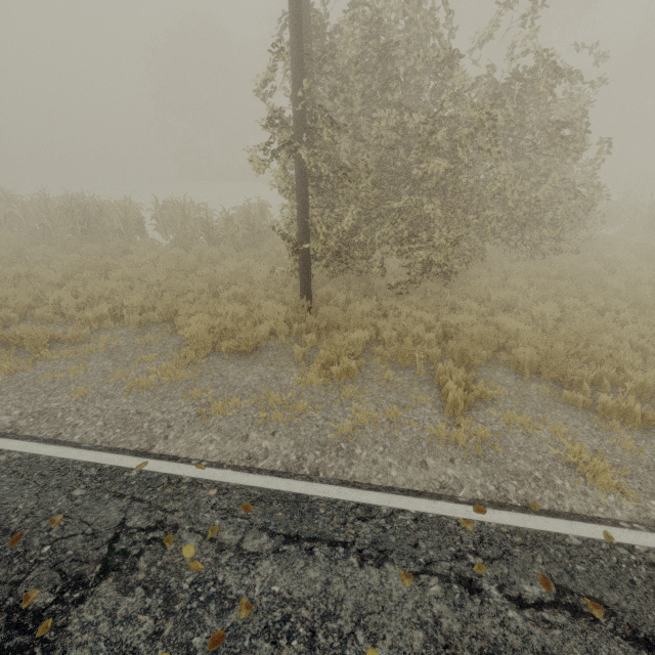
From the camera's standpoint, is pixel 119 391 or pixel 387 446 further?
pixel 119 391

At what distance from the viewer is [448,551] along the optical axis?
3.25m

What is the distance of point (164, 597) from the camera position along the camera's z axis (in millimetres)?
2912

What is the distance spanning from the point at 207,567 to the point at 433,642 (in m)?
2.07

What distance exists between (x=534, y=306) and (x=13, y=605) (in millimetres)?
9212

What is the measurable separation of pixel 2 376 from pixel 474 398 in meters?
8.38

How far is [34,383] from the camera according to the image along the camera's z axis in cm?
590

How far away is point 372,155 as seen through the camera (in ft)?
24.4

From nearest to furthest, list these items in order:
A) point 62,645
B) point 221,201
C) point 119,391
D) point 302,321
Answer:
1. point 62,645
2. point 119,391
3. point 302,321
4. point 221,201

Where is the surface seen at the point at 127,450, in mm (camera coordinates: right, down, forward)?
(-2740, 1689, 4484)

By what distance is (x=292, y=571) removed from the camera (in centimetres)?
309

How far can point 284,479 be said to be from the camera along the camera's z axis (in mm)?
4004

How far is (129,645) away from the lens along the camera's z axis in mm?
2625

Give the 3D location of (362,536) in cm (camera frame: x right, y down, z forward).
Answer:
(36, 216, 338)

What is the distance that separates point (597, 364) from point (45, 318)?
1189 cm

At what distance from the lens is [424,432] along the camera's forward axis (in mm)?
4820

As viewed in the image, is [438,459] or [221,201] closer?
[438,459]

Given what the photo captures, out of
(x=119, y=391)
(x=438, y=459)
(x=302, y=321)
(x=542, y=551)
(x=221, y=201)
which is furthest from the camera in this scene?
(x=221, y=201)

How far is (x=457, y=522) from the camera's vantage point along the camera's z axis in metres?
3.52

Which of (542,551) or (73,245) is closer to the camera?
(542,551)

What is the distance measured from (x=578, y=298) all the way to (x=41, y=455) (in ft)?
37.3

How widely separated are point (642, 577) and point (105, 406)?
23.0 feet

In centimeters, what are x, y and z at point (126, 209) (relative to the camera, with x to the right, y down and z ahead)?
(-844, -496, 1375)
